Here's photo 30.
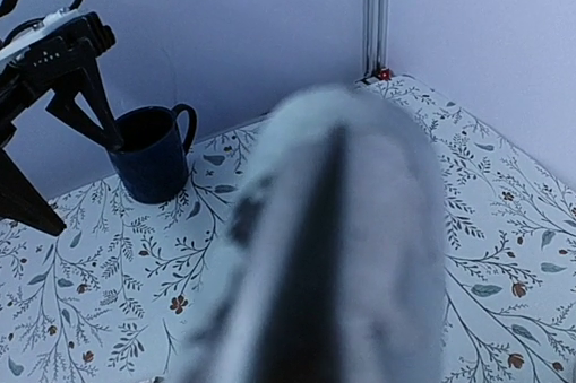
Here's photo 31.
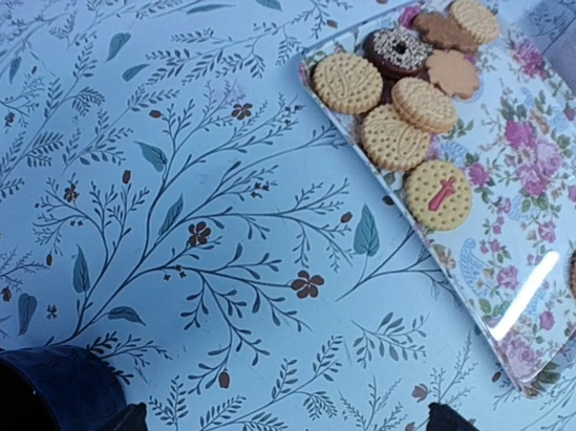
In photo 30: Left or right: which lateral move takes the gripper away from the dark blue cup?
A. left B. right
B.
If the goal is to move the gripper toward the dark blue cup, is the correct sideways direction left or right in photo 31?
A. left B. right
A.
